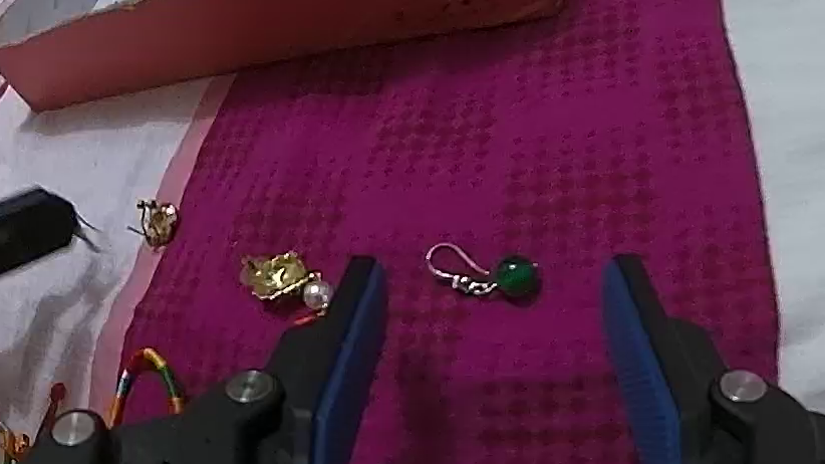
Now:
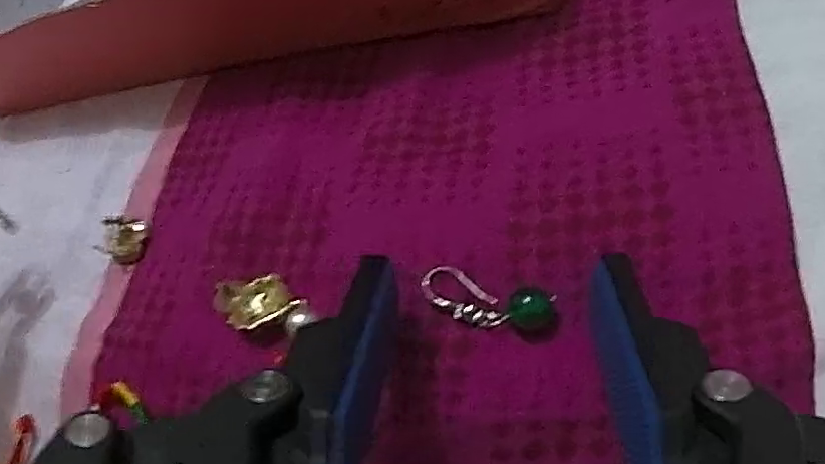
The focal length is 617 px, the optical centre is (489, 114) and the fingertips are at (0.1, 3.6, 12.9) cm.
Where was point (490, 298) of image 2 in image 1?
[484, 270]
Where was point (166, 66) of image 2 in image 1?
[194, 65]
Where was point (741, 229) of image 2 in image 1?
[715, 212]
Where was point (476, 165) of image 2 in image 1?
[477, 153]
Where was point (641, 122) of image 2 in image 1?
[629, 116]
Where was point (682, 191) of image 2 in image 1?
[663, 178]
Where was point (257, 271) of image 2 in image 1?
[278, 249]
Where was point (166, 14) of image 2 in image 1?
[194, 17]
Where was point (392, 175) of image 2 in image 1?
[403, 162]
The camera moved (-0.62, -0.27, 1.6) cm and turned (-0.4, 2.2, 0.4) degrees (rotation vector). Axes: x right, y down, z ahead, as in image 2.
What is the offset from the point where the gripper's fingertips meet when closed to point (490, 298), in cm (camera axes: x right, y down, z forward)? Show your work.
Match in image 1: (484, 270)
Lens distortion: too large to triangulate
Depth by eye: about 12.7 cm
Right of the camera = (x - centre x) * depth / focal length = (490 - 489) * 12.7 / 617 = 0.0 cm
Down from the camera = (y - centre y) * depth / focal length = (298 - 114) * 12.7 / 617 = 3.8 cm
Offset = (right, down, depth) - fingertips = (0.0, 3.8, 12.7) - (0.1, 3.6, 12.9) = (-0.1, 0.2, -0.2) cm
If I closed now, would that point be between the fingertips? yes
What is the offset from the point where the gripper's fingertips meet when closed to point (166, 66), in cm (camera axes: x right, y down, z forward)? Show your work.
Match in image 1: (194, 65)
Lens distortion: too large to triangulate
Depth by eye: about 20.1 cm
Right of the camera: about -11.7 cm
Down from the camera: about -1.7 cm
Offset = (right, down, depth) - fingertips = (-11.7, -1.7, 20.1) - (0.1, 3.6, 12.9) = (-11.8, -5.3, 7.2) cm
If I closed now, would that point be between the fingertips? no
